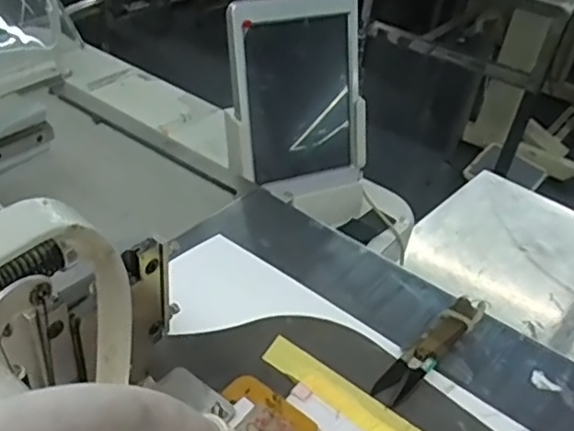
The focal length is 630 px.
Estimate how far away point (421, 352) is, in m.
0.428
